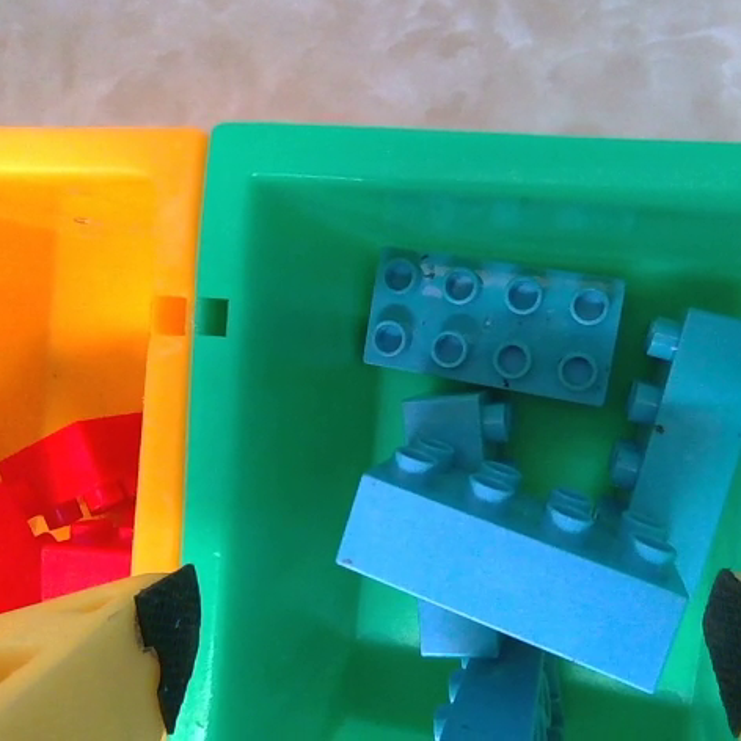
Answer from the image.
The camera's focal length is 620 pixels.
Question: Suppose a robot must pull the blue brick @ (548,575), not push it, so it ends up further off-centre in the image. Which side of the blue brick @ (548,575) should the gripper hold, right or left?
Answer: right

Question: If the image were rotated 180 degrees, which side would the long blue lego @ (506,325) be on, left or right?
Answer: left

